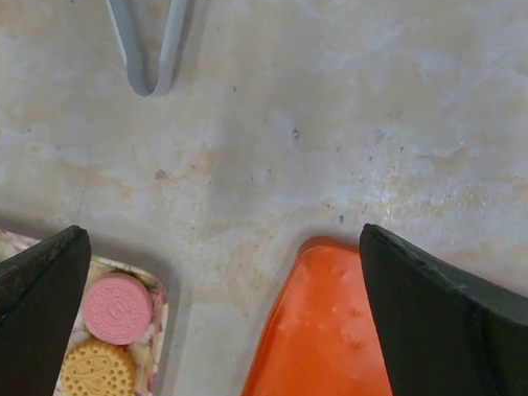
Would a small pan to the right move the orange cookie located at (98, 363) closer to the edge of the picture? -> yes
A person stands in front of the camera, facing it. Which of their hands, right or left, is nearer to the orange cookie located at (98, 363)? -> right
